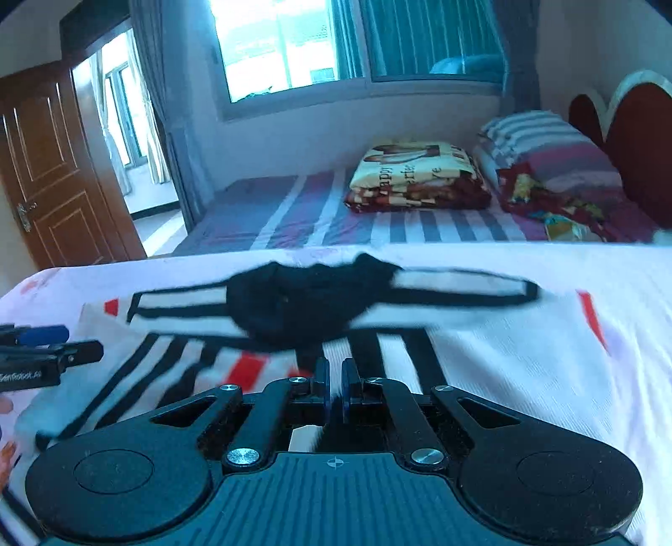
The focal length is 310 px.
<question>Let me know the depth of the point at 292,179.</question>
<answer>155.4 cm</answer>
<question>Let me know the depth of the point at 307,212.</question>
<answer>116.4 cm</answer>
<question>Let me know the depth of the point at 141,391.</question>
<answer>19.2 cm</answer>
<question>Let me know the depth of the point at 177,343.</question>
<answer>23.1 cm</answer>
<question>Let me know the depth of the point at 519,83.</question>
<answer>115.4 cm</answer>
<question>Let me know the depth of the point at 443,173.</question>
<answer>95.4 cm</answer>
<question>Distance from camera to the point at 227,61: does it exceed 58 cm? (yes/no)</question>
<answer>yes</answer>
